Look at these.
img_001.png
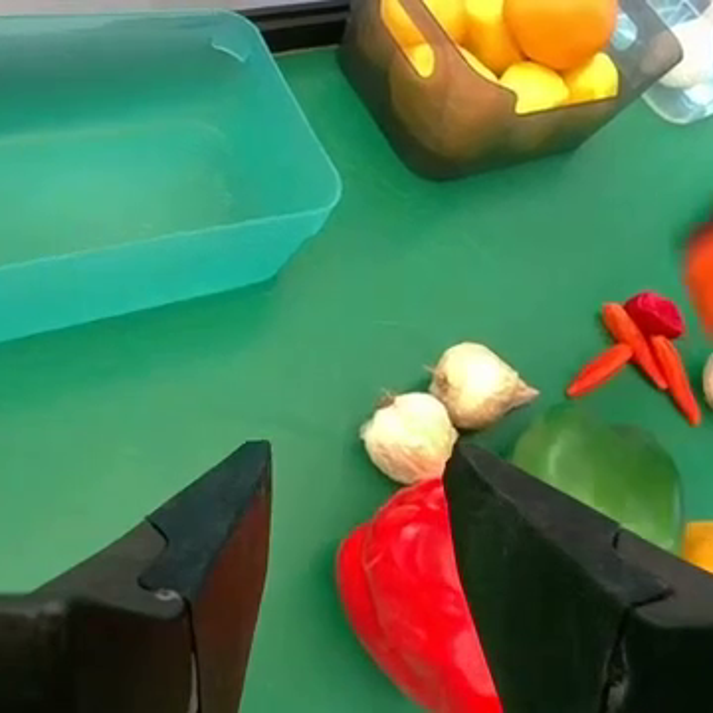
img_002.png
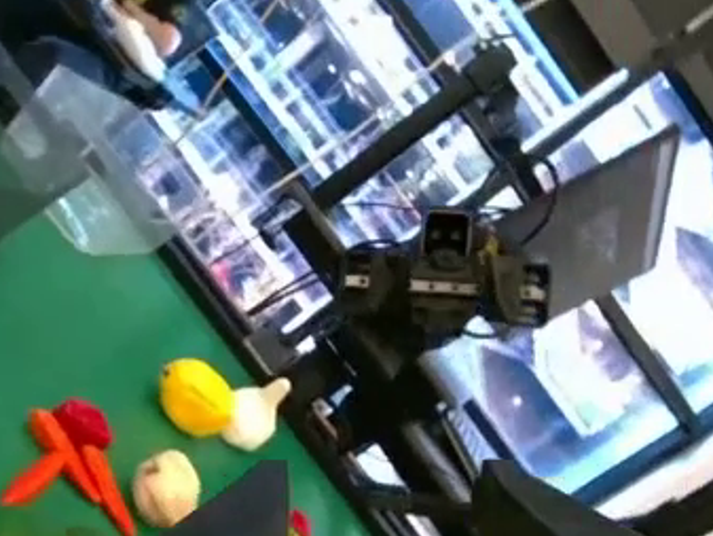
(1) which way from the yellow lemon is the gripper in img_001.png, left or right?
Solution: left
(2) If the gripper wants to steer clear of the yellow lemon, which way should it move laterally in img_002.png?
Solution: right
